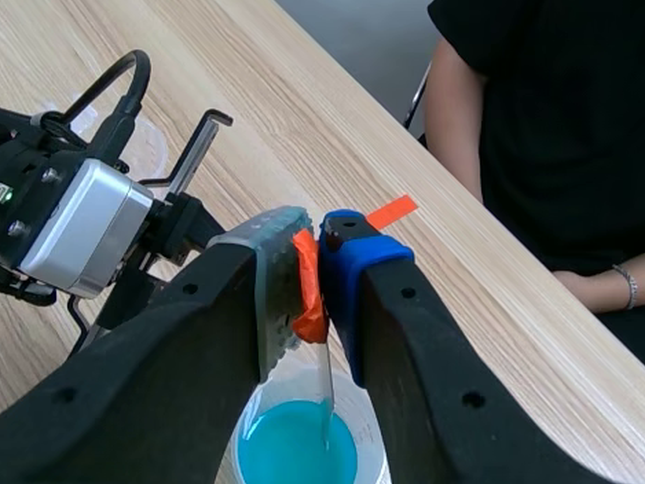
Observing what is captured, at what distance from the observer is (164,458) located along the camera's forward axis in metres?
0.079

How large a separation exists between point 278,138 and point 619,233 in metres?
0.443

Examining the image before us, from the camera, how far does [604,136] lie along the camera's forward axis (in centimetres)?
60.4

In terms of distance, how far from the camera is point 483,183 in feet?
2.400

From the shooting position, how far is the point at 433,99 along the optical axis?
2.409 feet

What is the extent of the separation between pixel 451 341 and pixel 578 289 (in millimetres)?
638

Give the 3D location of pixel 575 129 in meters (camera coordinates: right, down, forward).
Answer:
(0.307, -0.136, 0.623)

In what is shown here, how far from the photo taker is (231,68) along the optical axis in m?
0.617

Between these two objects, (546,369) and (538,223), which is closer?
(546,369)

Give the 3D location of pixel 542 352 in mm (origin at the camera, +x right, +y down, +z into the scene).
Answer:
(198, 100, 474)

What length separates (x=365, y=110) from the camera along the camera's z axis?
2.001ft

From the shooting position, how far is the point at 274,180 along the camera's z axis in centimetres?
53.8

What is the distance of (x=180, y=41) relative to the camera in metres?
0.627

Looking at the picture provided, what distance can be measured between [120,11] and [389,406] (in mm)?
675

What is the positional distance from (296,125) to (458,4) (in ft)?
0.971

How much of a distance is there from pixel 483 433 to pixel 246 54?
0.630 meters

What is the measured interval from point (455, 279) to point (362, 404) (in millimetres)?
176

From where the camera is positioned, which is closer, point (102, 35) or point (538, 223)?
point (102, 35)

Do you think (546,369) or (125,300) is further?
(546,369)

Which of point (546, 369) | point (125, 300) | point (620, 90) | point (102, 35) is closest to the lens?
point (125, 300)

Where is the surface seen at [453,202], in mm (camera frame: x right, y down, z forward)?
(137, -41, 553)

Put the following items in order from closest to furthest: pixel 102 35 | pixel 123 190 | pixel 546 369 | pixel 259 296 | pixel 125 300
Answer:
pixel 259 296, pixel 123 190, pixel 125 300, pixel 546 369, pixel 102 35

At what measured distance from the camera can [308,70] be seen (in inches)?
24.91
